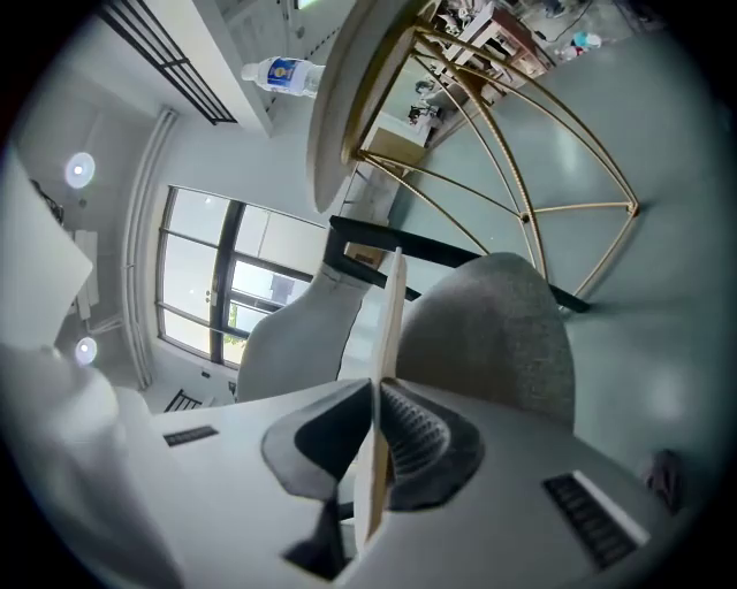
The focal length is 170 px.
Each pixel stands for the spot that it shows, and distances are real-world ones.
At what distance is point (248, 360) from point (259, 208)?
320.5 cm

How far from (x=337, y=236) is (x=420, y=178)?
2.132 m

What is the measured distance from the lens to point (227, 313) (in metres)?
2.764

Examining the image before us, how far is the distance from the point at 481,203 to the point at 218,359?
484.1cm

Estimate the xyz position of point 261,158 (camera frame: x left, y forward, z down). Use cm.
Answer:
(175.8, 202.9, -214.5)

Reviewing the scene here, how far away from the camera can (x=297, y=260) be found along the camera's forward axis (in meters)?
2.932

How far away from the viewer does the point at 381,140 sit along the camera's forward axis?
2363 millimetres

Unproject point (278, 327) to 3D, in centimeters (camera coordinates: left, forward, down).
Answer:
(23.4, 39.0, 7.9)

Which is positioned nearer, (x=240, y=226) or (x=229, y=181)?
(x=229, y=181)

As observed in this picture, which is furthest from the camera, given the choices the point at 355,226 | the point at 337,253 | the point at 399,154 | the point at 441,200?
the point at 399,154

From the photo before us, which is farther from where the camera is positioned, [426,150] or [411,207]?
[426,150]

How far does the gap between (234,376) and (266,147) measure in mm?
4251

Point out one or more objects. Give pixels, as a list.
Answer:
- grey seat (495, 333)

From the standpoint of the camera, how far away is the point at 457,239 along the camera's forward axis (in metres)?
0.963

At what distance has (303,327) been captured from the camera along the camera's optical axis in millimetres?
383

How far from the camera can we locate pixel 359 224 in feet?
0.725

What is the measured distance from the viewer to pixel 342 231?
225 mm

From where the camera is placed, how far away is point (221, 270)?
257.7 cm
